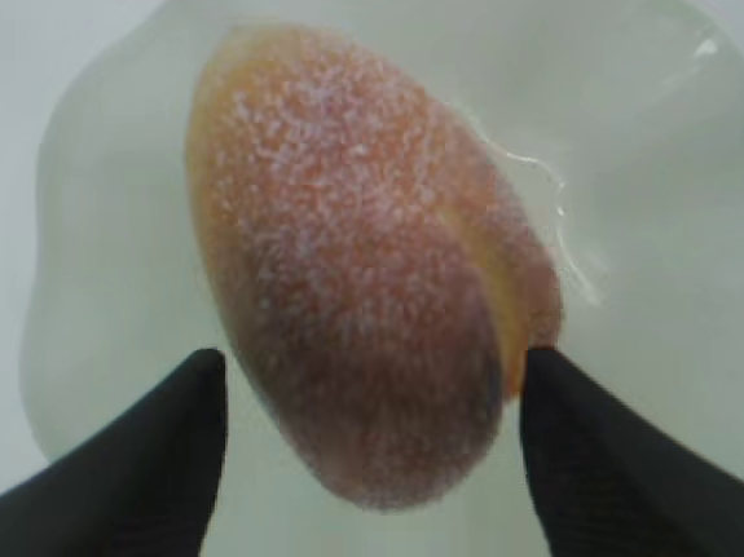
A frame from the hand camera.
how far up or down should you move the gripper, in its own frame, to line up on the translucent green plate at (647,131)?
1.1 inches up

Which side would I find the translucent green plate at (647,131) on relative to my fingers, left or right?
Right

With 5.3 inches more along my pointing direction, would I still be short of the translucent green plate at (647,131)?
No

